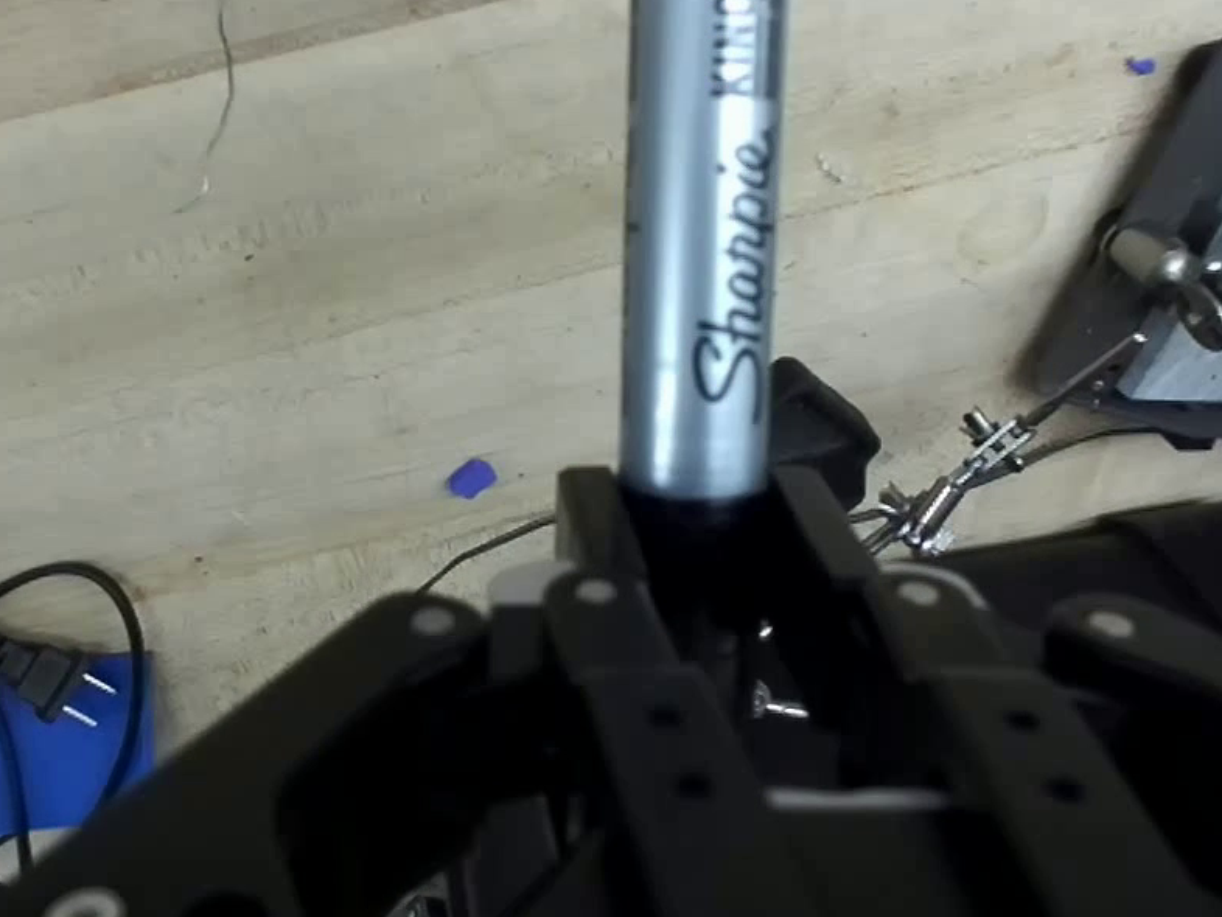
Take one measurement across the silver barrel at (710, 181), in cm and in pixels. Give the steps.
Real size ~ 2.0 cm
Edge pixels: (627, 178), (778, 184)
Size in pixels = sqrt((778 - 627)**2 + (184 - 178)**2) = 151 px
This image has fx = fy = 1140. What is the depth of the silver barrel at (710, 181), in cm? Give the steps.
Depth = focal length * real size / size in pixels = 1140 * 2.0 / 151 = 15.1 cm
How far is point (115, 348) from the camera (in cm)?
35.1
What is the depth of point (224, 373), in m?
0.365
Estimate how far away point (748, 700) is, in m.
0.167
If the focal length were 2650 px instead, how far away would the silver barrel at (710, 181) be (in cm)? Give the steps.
Depth = focal length * real size / size in pixels = 2650 * 2.0 / 151 = 35.1 cm
